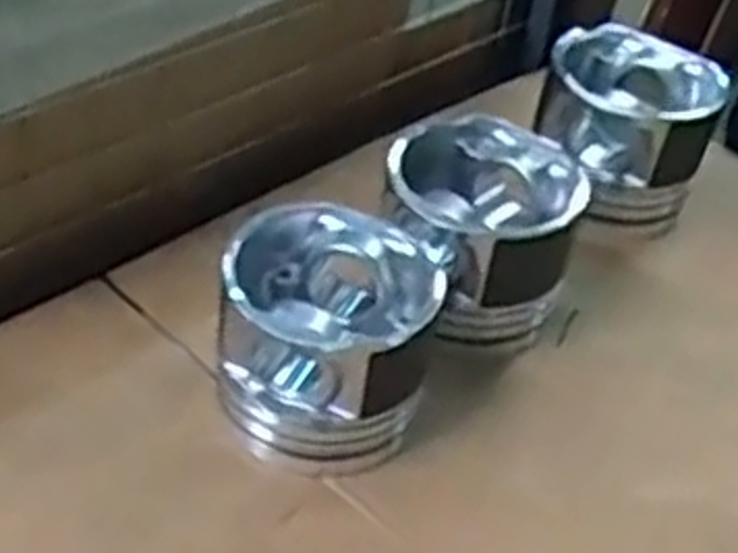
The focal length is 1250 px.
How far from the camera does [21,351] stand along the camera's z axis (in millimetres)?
705

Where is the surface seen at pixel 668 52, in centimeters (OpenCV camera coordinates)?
(20.3, -15.2, 87.1)

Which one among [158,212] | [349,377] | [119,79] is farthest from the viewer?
[158,212]

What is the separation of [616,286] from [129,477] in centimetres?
34.0

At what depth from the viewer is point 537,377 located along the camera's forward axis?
2.425 ft

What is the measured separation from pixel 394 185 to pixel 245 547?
0.218m

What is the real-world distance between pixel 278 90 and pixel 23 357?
25.5cm

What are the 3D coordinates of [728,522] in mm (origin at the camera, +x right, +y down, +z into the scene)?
(184, 127, 655)

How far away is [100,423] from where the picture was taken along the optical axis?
665 mm

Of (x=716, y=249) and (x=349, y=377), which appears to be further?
(x=716, y=249)

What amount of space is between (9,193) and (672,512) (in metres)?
0.404

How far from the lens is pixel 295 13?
80.8 centimetres

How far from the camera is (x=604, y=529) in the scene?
2.132 ft

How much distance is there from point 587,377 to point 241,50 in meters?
0.295

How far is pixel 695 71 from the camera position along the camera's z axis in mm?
857

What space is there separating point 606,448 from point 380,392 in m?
0.143

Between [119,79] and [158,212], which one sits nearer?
[119,79]

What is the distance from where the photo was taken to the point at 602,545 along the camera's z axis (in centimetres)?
64.2

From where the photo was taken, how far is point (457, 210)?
725 millimetres

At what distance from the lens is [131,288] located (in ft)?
2.492

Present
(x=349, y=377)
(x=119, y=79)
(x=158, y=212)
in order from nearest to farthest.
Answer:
(x=349, y=377)
(x=119, y=79)
(x=158, y=212)

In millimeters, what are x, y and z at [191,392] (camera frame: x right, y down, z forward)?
(-100, 65, 697)

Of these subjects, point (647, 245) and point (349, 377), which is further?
point (647, 245)
